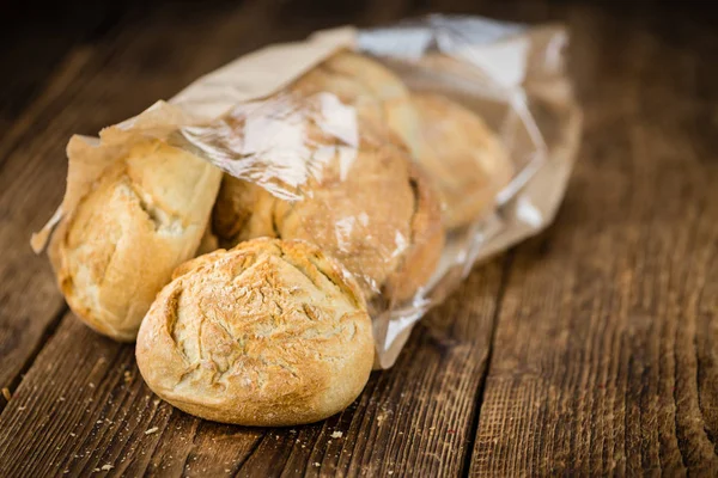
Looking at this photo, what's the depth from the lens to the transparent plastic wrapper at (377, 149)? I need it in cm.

64.6

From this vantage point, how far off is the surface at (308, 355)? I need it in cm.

56.9

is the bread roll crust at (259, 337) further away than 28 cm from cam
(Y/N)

Y.

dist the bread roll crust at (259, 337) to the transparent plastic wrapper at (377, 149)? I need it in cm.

12.0

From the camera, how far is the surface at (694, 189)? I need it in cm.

79.9

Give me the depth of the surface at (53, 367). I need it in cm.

62.7

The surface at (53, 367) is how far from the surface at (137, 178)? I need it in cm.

9.1

